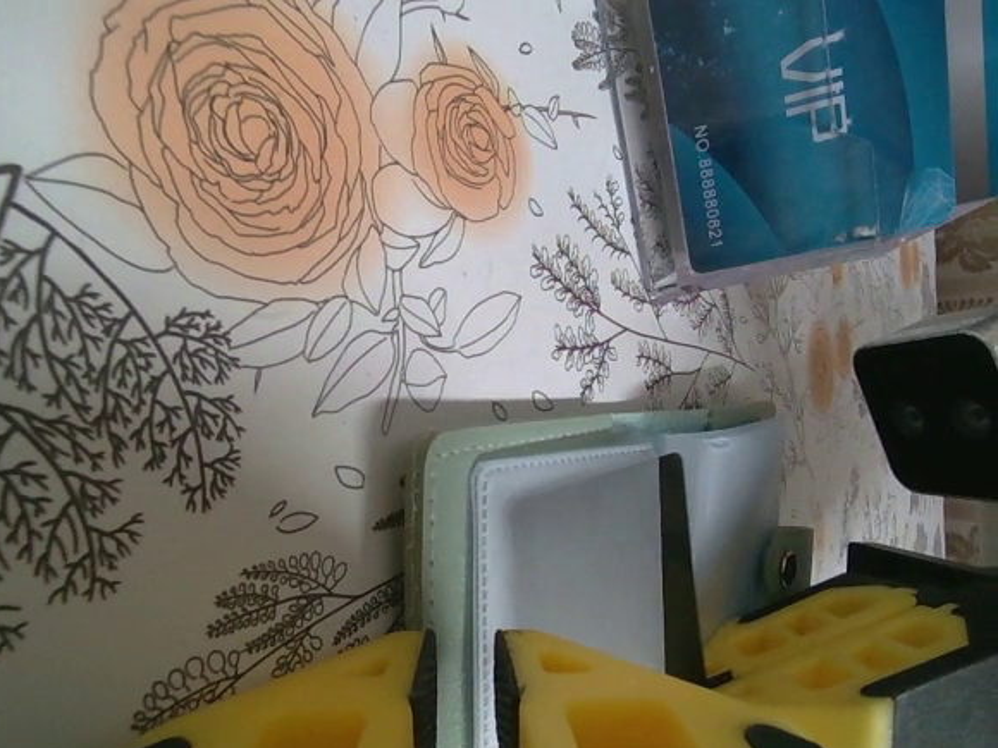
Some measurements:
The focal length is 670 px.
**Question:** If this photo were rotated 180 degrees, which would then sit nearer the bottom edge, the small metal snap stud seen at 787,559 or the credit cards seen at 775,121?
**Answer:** the credit cards

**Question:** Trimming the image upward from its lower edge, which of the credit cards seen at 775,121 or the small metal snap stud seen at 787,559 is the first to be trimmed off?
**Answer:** the small metal snap stud

